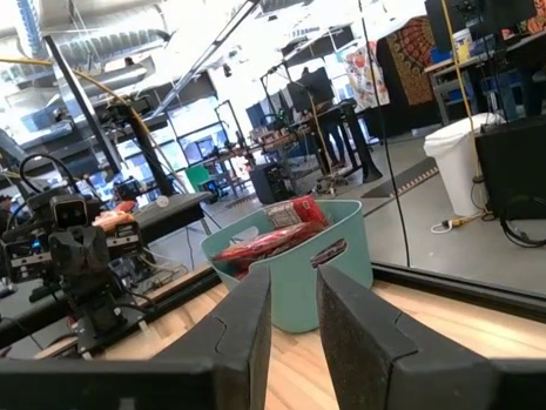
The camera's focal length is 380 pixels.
Prompt: Are the gripper fingertips closer than 15cm to the teal basket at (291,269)?
(1) Yes
(2) No
Response: 2

